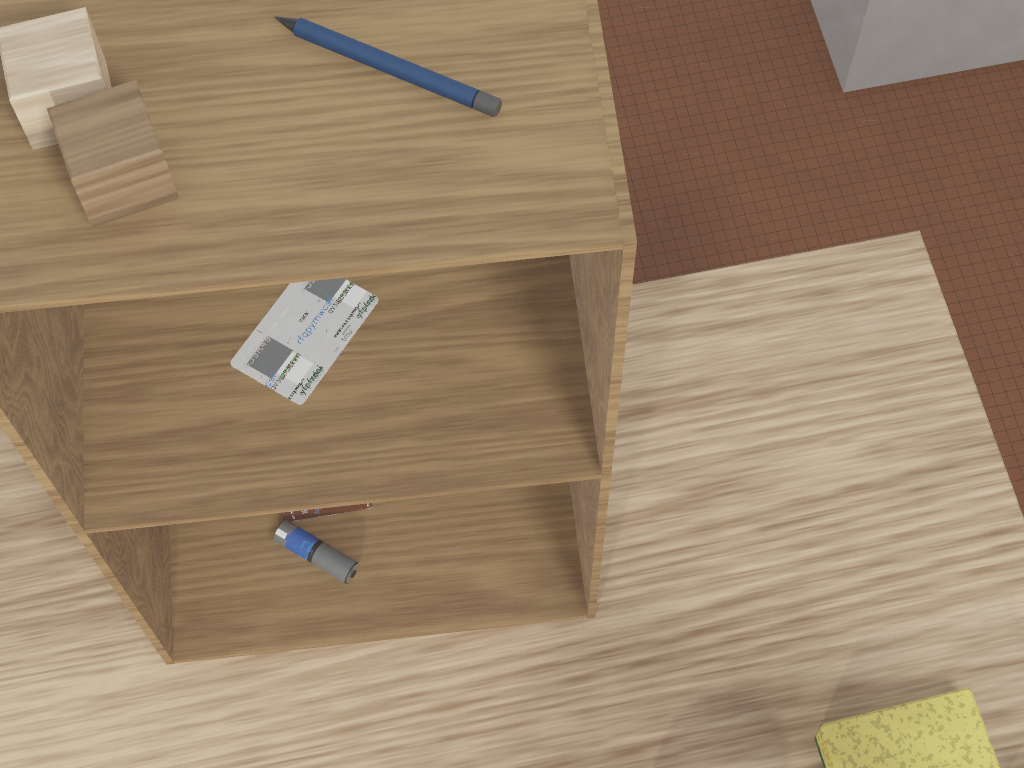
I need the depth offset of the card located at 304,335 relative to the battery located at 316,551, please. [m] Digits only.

-0.21

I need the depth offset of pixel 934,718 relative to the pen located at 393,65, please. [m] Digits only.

0.39

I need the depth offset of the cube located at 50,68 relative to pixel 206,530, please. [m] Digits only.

-0.53

